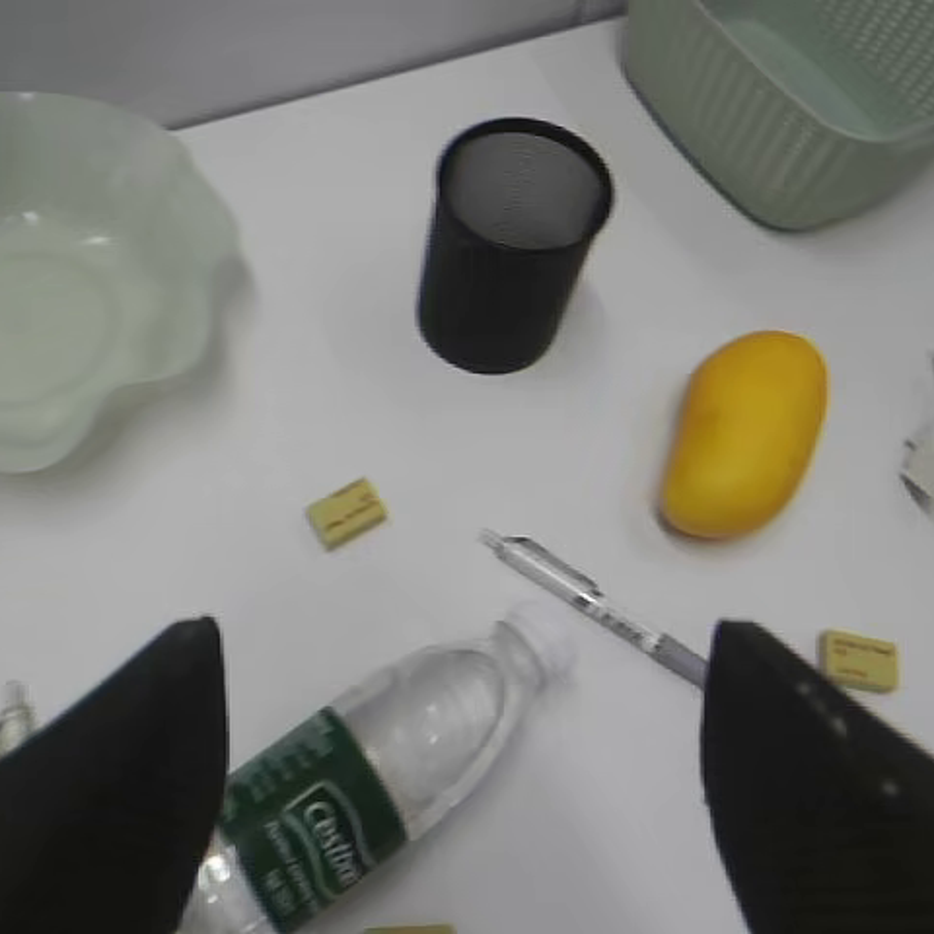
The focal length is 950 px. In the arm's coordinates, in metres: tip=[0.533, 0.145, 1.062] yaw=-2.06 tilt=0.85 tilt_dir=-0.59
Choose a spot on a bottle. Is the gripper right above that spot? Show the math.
Bottle: pixel (386, 779)
Going straight down, the gripper lands at: (373, 844)
Gap right in the image ≈ 0.003 m
Gap up in the image ≈ 0.021 m
Image right, in the arm's axes = (cos(yaw), sin(yaw)) = (cos(-2.06), sin(-2.06)) = (-0.470, -0.883)
Image up, in the arm's axes = (-sin(yaw), cos(yaw)) = (0.883, -0.470)
Move = gap right × image right + gap up × image up = 0.003 × (-0.470, -0.883) + 0.021 × (0.883, -0.470) = (0.017, -0.013) m
Target = tip + move = (0.533, 0.145) + (0.017, -0.013) = (0.550, 0.132) m
Distance to move = √(0.017² + (-0.013)²) = 0.021 m
Lined up (within 0.02 m)? 0.021 ≥ 0.02, so no
